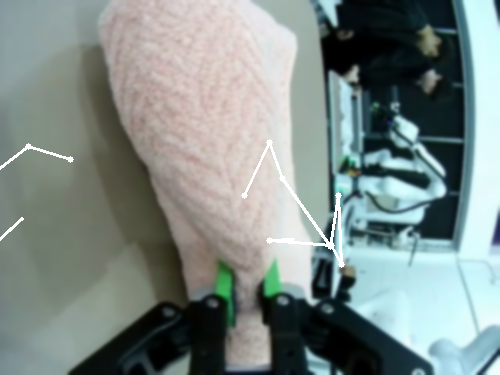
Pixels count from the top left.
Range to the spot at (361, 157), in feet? 7.7 ft or so.
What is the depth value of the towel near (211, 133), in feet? The depth is 0.4 ft.
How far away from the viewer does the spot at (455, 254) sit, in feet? It's about 11.5 ft away.
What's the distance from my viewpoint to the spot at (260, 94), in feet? Roughly 0.4 ft from the viewpoint.
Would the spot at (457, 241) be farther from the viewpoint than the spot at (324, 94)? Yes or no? Yes
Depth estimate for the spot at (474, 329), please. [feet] The camera is 7.5 ft from the spot at (474, 329).
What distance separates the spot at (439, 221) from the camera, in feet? Looks like 12.5 ft.
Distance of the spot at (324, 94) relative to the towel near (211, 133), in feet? About 2.2 ft, straight-line.
